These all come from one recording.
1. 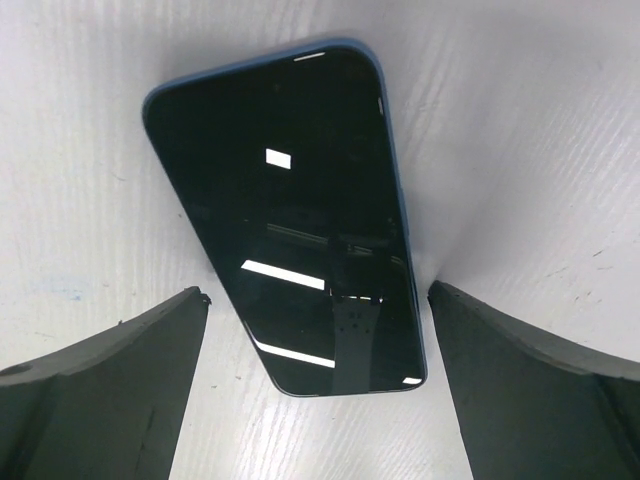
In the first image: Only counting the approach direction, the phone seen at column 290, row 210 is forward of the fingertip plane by 0.4 in.
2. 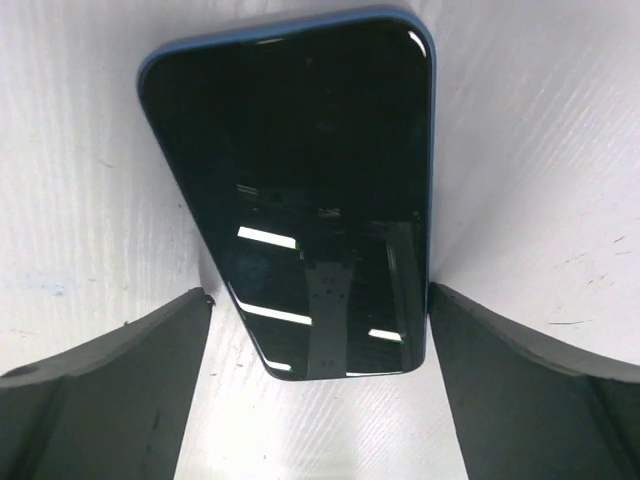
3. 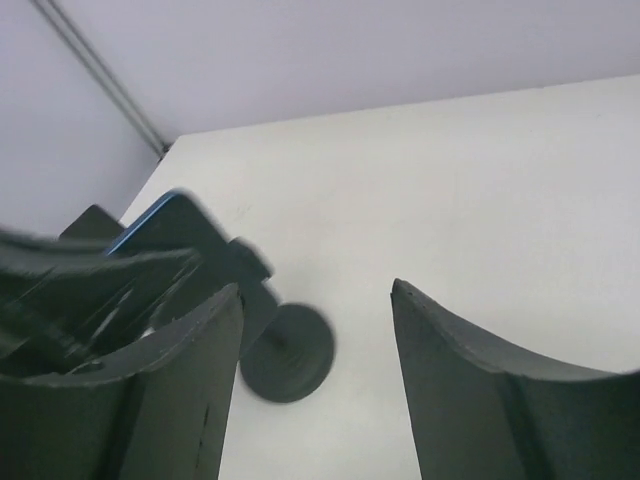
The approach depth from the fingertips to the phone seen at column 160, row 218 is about 2.9 in.
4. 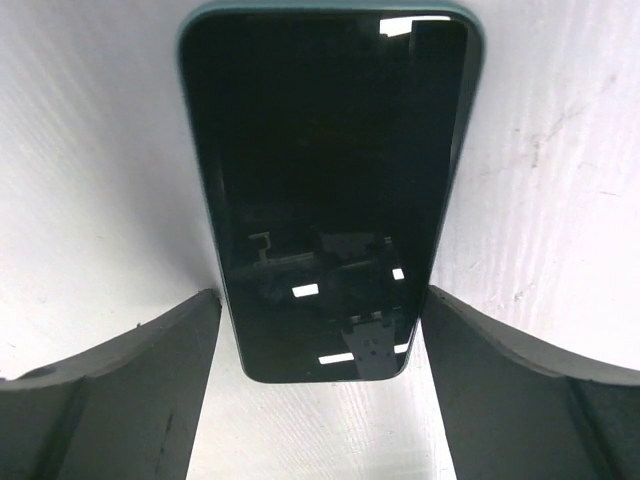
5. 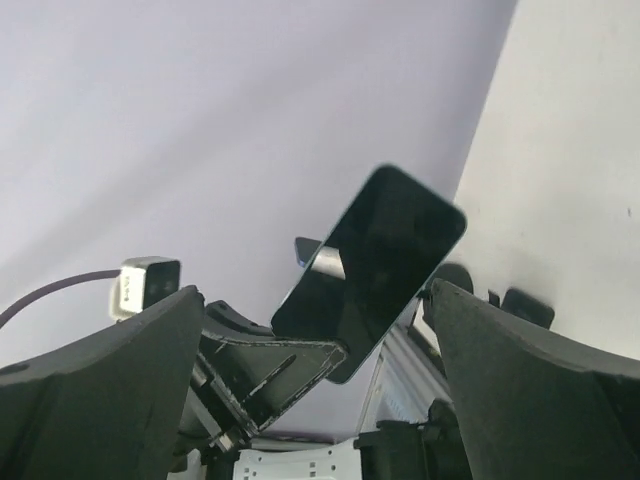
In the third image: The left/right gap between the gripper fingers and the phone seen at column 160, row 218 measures 3.6 in left.
